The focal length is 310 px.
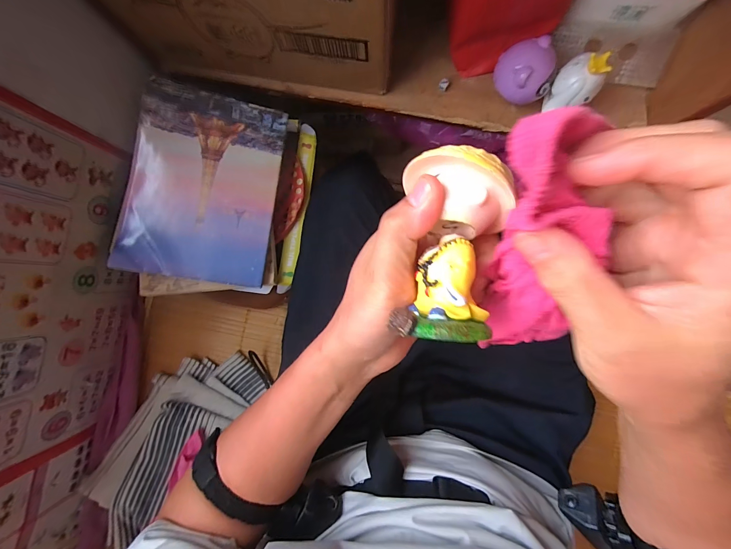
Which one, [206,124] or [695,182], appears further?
[206,124]

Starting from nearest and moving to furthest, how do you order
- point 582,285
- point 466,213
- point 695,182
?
point 695,182 → point 582,285 → point 466,213

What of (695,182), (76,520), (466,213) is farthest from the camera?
(76,520)

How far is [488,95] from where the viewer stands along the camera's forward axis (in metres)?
0.43

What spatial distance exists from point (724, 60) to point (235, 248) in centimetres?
60.6

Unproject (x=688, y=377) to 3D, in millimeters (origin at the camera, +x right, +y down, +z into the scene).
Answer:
(132, 42, 127)

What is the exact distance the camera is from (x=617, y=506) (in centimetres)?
25.5

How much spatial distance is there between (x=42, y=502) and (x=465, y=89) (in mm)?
835

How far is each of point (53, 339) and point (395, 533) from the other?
0.47m

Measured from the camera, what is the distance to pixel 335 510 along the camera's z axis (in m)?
0.28

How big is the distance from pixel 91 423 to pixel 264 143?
0.52m

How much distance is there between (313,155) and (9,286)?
0.40m

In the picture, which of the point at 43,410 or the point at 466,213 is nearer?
the point at 466,213

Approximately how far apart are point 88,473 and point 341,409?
0.55m

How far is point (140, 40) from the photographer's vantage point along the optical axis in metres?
0.42

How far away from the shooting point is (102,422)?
1.687 ft

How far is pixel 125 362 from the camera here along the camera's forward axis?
1.670 feet

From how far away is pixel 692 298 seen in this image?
0.12 metres

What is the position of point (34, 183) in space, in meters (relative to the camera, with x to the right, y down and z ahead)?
(-0.381, -0.104, 0.359)

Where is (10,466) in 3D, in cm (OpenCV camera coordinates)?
(-44.5, 24.0, 39.0)

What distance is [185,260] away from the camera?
1.360 feet

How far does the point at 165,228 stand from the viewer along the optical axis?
41.0 centimetres

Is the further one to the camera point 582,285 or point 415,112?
point 415,112
